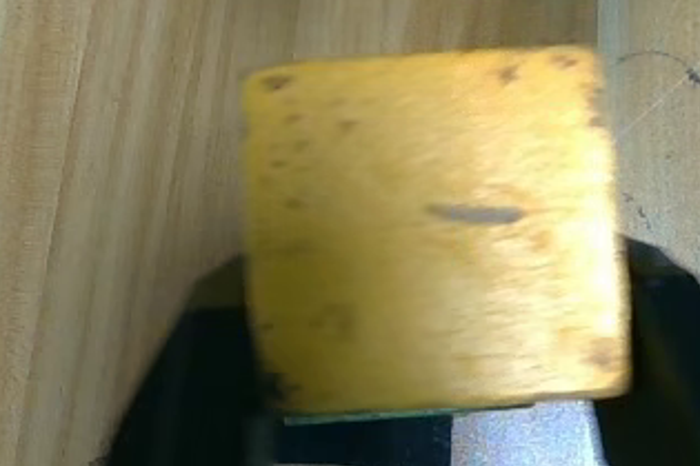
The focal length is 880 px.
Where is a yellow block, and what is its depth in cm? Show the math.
Location: (438, 265)
Endpoints: (250, 244), (614, 220)
Size in the image = √((614 − 250)² + (244 − 220)²) = 365 px
Actual size ≈ 4.3 cm
Distance = focal length × actual size / size in the image = 880 × 4.3 / 365 = 10.4 cm
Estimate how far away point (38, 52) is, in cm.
24.8
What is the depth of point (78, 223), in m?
0.237
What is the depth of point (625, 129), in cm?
23.3
